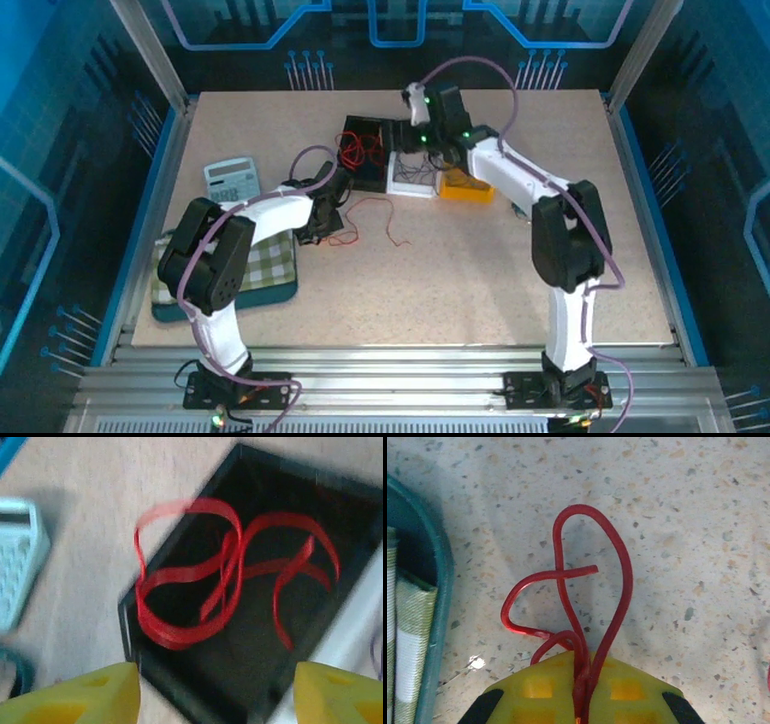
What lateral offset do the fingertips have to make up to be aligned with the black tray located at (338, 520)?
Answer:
Right by 8.3 cm.
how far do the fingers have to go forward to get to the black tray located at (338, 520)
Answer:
~15.6 cm.
